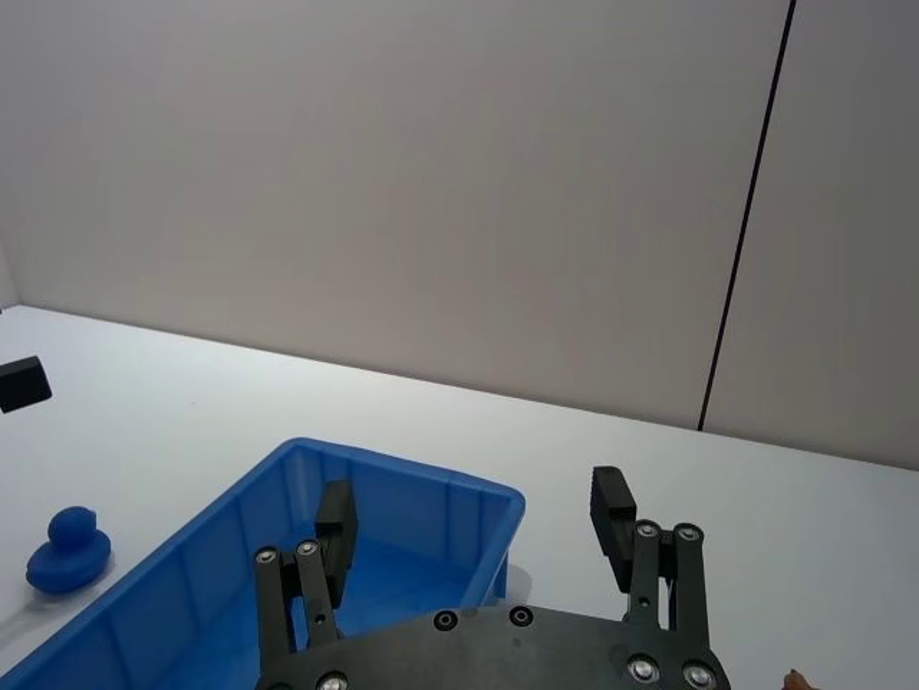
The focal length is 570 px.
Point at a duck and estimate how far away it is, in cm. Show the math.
Position in the image: (66, 549)
Endpoints: (47, 541), (102, 572)
Size in the image = √((102 - 47)² + (572 - 541)²) = 63 px
Actual size ≈ 4.1 cm
Depth = focal length × actual size / size in the image = 570 × 4.1 / 63 = 37.1 cm
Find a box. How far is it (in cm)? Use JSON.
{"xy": [217, 562], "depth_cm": 34.2}
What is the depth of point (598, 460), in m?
0.514
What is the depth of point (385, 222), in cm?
60.0
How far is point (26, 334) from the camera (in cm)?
72.9
